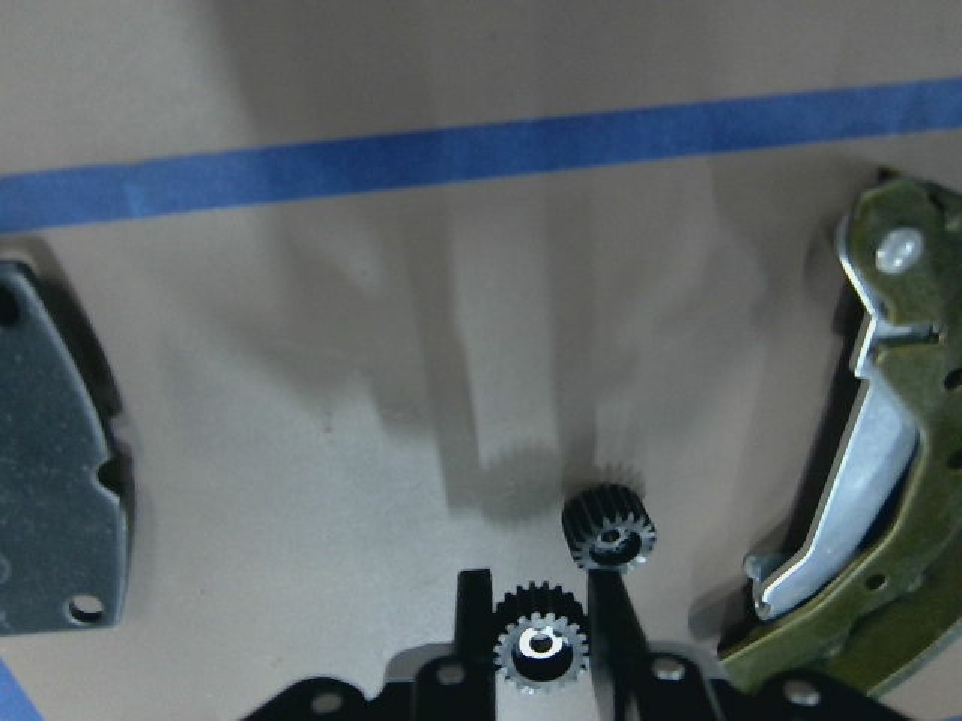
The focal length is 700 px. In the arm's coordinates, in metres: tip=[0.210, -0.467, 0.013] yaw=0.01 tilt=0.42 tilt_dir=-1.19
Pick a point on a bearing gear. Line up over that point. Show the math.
Bearing gear: at (537, 649)
Where the gripper would land: (539, 613)
Gap right in the picture: about -0.002 m
Gap up in the picture: about -0.005 m
Picture right, in the arm's axes = (cos(yaw), sin(yaw)) = (cos(0.01), sin(0.01)) = (1.000, 0.010)
Picture up, in the arm's axes = (-sin(yaw), cos(yaw)) = (-0.010, 1.000)
Move = gap right * picture right + gap up * picture up = -0.002 * (1.000, 0.010) + (-0.005) * (-0.010, 1.000) = (-0.002, -0.005) m
Goal = tip + move = (0.210, -0.467) + (-0.002, -0.005) = (0.208, -0.472) m
Distance to move = sqrt((-0.002)^2 + (-0.005)^2) = 0.005 m
Lined up to begin with (within 0.02 m)? 0.005 < 0.02, so yes
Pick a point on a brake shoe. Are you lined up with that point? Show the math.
Brake shoe: at (887, 451)
Where the gripper would land: (539, 613)
Gap right in the picture: about 0.086 m
Gap up in the picture: about 0.028 m
Picture right, in the arm's axes = (cos(yaw), sin(yaw)) = (cos(0.01), sin(0.01)) = (1.000, 0.010)
Picture up, in the arm's axes = (-sin(yaw), cos(yaw)) = (-0.010, 1.000)
Move = gap right * picture right + gap up * picture up = 0.086 * (1.000, 0.010) + 0.028 * (-0.010, 1.000) = (0.086, 0.029) m
Goal = tip + move = (0.210, -0.467) + (0.086, 0.029) = (0.296, -0.438) m
Distance to move = sqrt(0.086^2 + 0.029^2) = 0.091 m
Lined up (within 0.02 m)? 0.091 >= 0.02, so no
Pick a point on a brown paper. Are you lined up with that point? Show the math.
Brown paper: at (376, 299)
Where the gripper would land: (539, 613)
Gap right in the picture: about -0.029 m
Gap up in the picture: about 0.072 m
Picture right, in the arm's axes = (cos(yaw), sin(yaw)) = (cos(0.01), sin(0.01)) = (1.000, 0.010)
Picture up, in the arm's axes = (-sin(yaw), cos(yaw)) = (-0.010, 1.000)
Move = gap right * picture right + gap up * picture up = -0.029 * (1.000, 0.010) + 0.072 * (-0.010, 1.000) = (-0.030, 0.072) m
Goal = tip + move = (0.210, -0.467) + (-0.030, 0.072) = (0.180, -0.395) m
Distance to move = sqrt((-0.030)^2 + 0.072^2) = 0.078 m
Lined up (within 0.02 m)? 0.078 >= 0.02, so no
